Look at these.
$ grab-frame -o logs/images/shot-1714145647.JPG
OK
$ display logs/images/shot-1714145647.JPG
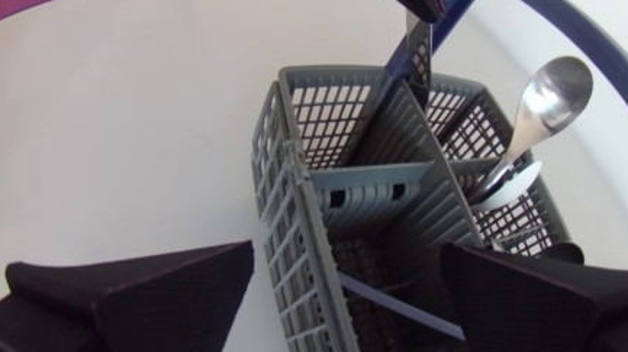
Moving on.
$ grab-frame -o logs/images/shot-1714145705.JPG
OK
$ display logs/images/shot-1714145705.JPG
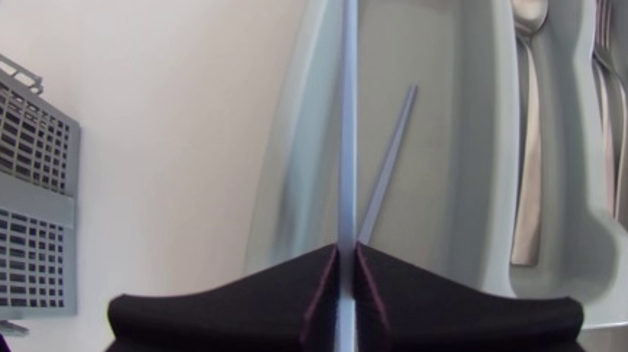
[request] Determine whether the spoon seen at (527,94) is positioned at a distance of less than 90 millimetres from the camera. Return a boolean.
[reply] false
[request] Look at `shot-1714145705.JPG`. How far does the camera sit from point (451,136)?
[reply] 158 millimetres
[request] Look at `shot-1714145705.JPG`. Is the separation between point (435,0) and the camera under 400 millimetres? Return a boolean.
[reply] true
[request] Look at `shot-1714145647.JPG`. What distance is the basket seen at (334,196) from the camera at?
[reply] 166 millimetres
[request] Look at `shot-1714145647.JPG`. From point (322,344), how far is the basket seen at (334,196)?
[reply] 73 millimetres
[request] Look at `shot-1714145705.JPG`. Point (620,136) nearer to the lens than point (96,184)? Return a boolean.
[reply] true
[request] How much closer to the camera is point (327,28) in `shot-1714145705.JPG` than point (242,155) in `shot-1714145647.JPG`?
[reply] 135 millimetres
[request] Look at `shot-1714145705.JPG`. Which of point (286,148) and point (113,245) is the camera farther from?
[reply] point (113,245)
